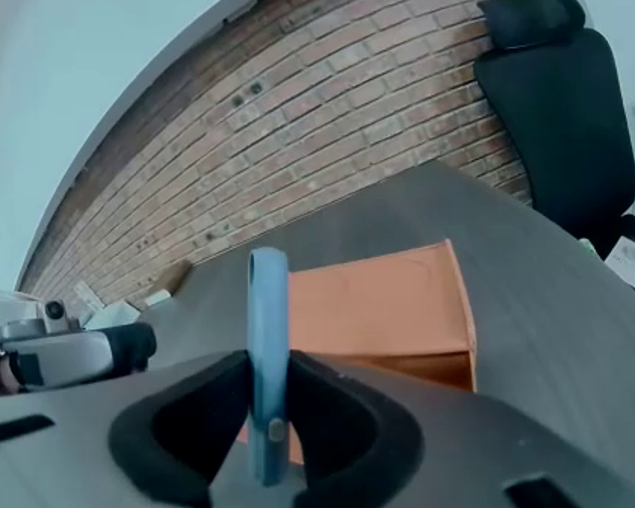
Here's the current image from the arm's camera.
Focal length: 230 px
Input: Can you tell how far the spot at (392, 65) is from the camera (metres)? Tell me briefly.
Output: 0.540 m or so.
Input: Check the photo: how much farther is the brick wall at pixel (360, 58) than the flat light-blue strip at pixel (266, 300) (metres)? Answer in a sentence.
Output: The gap is 0.431 m.
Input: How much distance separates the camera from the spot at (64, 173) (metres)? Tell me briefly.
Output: Around 0.534 m.
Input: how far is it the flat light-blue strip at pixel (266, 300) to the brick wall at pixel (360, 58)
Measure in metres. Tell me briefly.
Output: ~0.733 m
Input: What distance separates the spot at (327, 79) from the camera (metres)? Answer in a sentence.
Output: I'd say 0.564 m.
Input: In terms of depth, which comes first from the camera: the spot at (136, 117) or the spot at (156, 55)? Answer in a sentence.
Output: The spot at (156, 55) is nearer.
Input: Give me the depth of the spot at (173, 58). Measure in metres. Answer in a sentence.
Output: I'd estimate 0.443 m.
